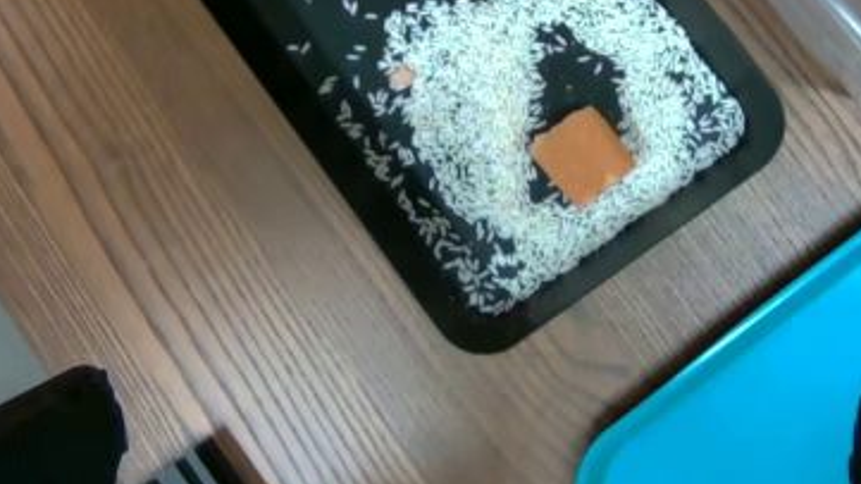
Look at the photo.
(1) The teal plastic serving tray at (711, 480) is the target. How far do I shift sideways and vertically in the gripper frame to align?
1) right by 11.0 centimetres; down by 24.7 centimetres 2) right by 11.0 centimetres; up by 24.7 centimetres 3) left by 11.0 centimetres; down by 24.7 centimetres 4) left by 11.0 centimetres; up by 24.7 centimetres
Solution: 1
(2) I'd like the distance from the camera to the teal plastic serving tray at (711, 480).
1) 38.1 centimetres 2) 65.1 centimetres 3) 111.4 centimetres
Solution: 1
